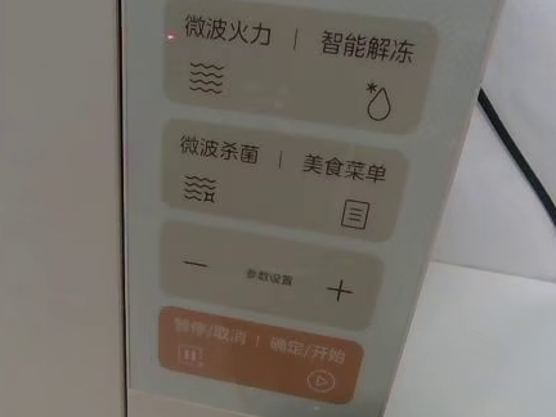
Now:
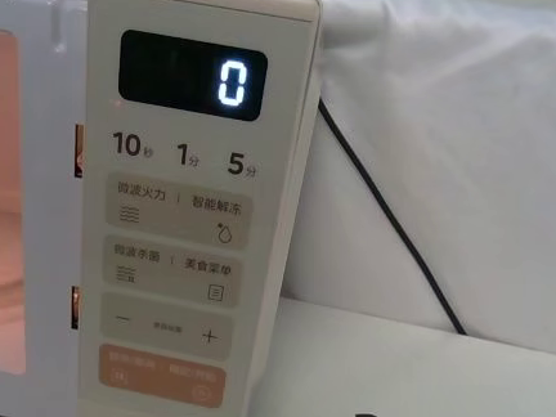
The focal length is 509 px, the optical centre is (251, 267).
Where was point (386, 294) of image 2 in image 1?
[497, 241]
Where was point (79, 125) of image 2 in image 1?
out of view
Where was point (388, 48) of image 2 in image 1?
out of view
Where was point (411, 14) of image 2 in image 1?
out of view
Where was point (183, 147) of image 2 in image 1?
out of view
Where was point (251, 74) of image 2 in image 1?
out of view
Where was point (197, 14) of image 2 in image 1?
out of view
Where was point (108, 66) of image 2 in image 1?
out of view
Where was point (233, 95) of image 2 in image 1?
out of view
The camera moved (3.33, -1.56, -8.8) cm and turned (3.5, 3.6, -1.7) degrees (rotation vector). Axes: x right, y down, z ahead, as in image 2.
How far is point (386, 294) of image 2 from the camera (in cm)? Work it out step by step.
In image 1: (497, 241)
Lens distortion: small
Corrected for the turn = (497, 241) rotated by (-3.5, -3.6, 1.7) degrees = (459, 279)
Parallax in x = 459 - 386 = 73 px
Pixels from centre = 459 - 251 = 208 px
Depth = (focal length * move right - pixels from centre * move ahead) / parallax = (509 * 3.33 - 208 * (-8.8)) / 73 = (1694.97 - (-1830.4)) / 73 = 3525.37 / 73 = 48.3 cm
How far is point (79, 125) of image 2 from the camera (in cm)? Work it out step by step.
In image 1: out of view, so can't triangulate
Estimated depth ≈ 19.7 cm
